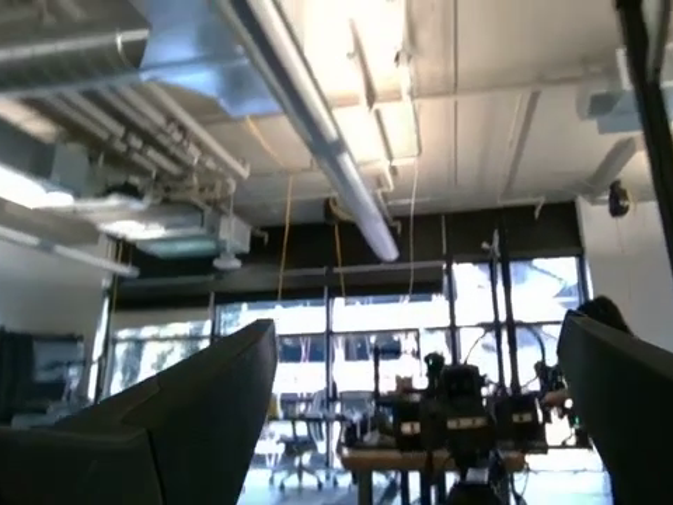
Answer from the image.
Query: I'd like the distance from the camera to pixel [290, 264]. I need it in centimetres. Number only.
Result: 541.9
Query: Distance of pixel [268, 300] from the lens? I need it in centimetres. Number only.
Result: 530.6
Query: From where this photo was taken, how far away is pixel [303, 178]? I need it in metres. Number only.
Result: 4.601
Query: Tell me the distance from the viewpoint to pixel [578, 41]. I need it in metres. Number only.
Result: 2.907
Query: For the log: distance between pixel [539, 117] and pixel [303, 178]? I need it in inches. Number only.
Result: 88.7
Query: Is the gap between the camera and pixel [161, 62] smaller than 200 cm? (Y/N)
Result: N
